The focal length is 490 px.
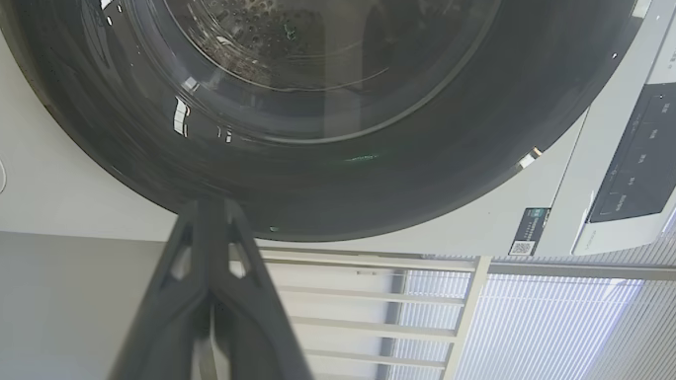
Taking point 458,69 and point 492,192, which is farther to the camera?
point 492,192

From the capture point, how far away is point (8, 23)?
311mm

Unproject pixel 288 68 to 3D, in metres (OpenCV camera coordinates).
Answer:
(-0.044, -0.110, 0.438)

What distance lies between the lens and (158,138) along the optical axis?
41.7cm

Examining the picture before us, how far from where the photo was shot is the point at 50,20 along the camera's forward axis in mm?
323

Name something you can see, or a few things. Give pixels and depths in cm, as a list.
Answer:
- door [580,30]: 36.6 cm

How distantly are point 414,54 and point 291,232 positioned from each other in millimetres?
192

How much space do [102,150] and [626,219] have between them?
51.3cm

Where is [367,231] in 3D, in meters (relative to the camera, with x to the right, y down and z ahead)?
(0.024, 0.037, 0.464)

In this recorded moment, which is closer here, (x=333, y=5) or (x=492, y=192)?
(x=333, y=5)

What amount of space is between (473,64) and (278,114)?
168 millimetres

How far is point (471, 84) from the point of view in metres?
0.410

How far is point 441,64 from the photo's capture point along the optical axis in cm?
40.6

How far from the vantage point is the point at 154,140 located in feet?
1.364

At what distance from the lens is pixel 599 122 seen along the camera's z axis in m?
0.467

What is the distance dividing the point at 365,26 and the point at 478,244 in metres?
0.272

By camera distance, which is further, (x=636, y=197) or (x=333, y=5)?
(x=636, y=197)

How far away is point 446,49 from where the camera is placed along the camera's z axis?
1.308ft
